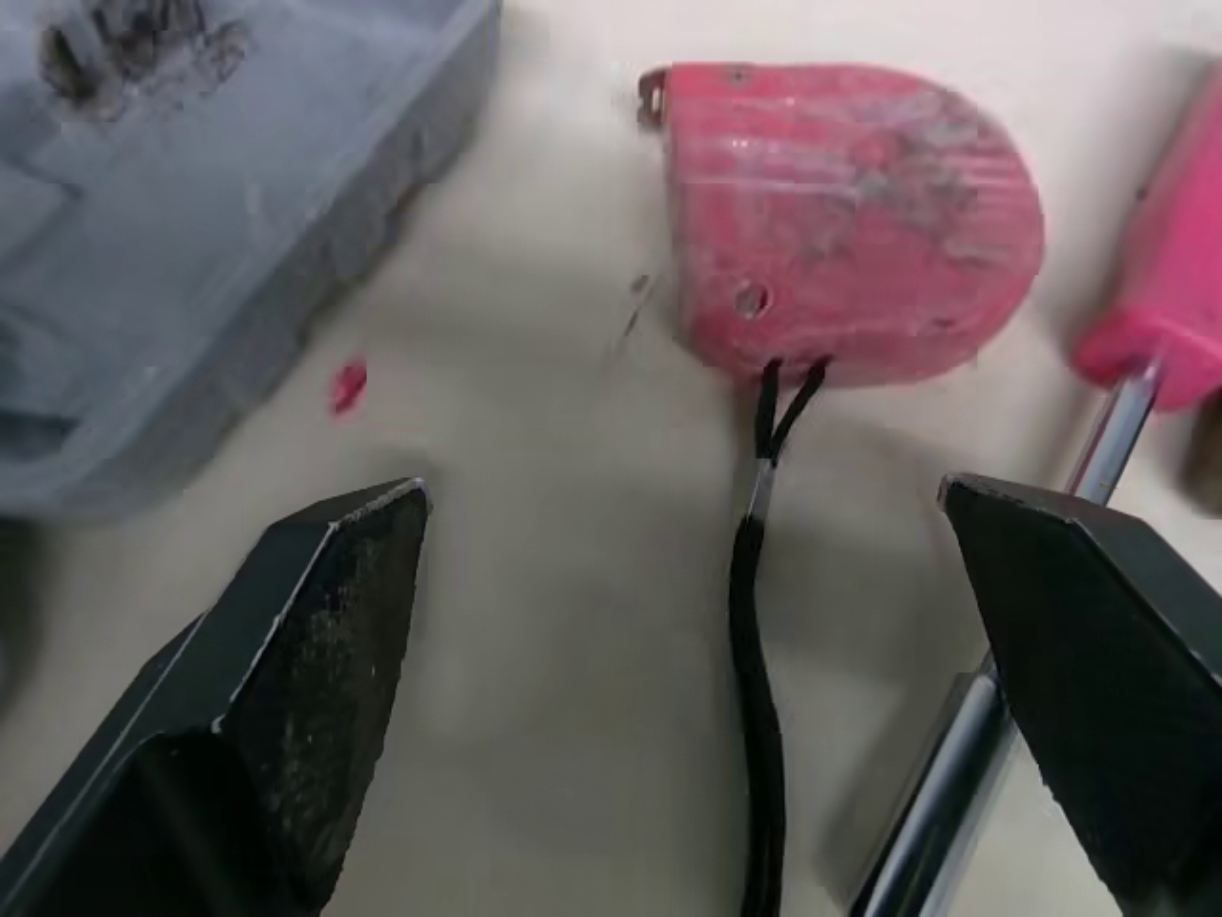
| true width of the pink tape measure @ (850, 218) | 6 centimetres |
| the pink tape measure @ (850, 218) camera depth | 12 centimetres |
